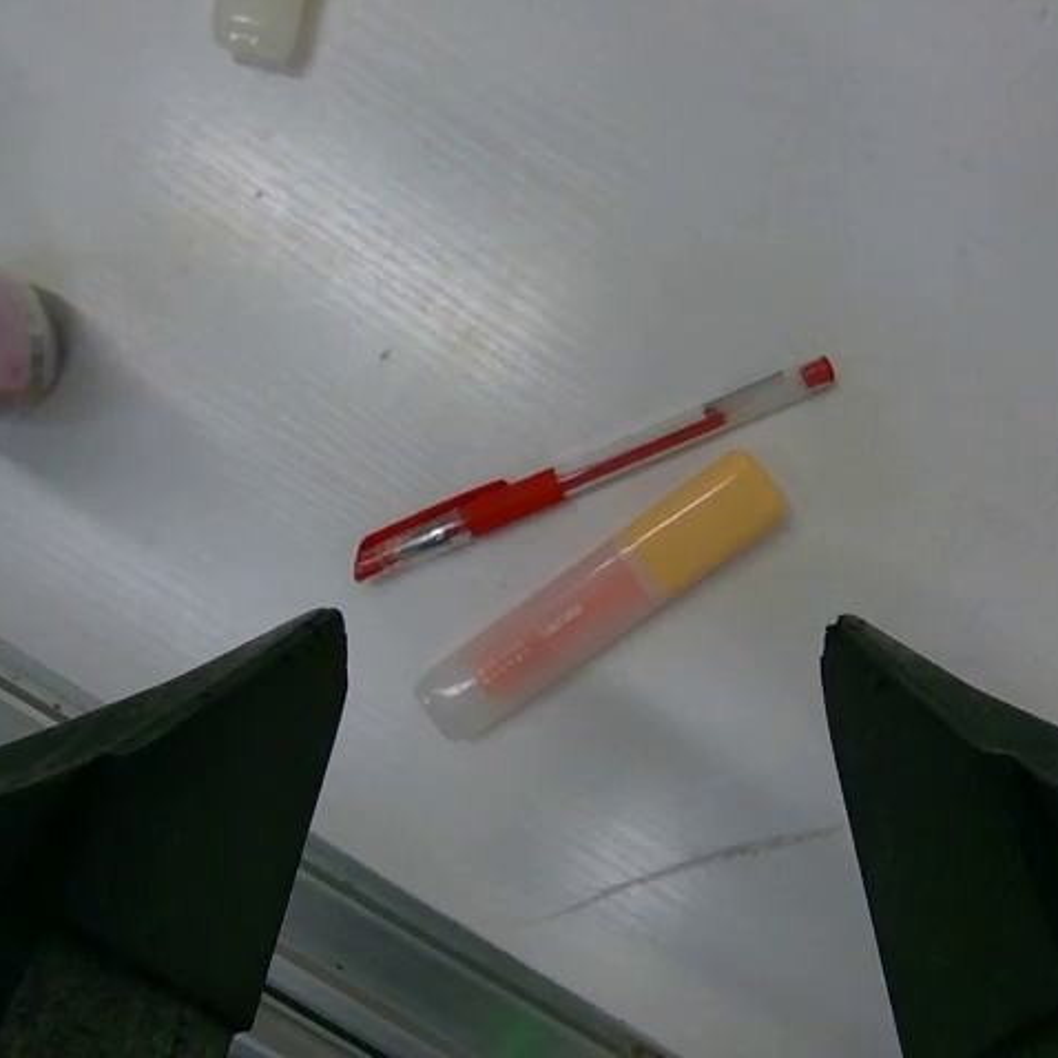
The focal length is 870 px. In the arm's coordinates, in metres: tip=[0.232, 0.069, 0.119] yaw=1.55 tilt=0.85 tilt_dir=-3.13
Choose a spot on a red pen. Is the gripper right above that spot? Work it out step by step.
Red pen: at (485, 510)
Spot straight below the gripper: (608, 580)
Offset right in the image ~ -0.035 m
Offset up in the image ~ 0.020 m
Image right, in the arm's axes = (cos(yaw), sin(yaw)) = (cos(1.55), sin(1.55)) = (0.021, 1.000)
Image up, in the arm's axes = (-sin(yaw), cos(yaw)) = (-1.000, 0.021)
Move = offset right * image right + offset up * image up = -0.035 * (0.021, 1.000) + 0.020 * (-1.000, 0.021) = (-0.021, -0.035) m
Target = tip + move = (0.232, 0.069) + (-0.021, -0.035) = (0.211, 0.034) m
Distance to move = sqrt((-0.021)**2 + (-0.035)**2) = 0.041 m
Lined up (within 0.02 m)? 0.041 >= 0.02, so no
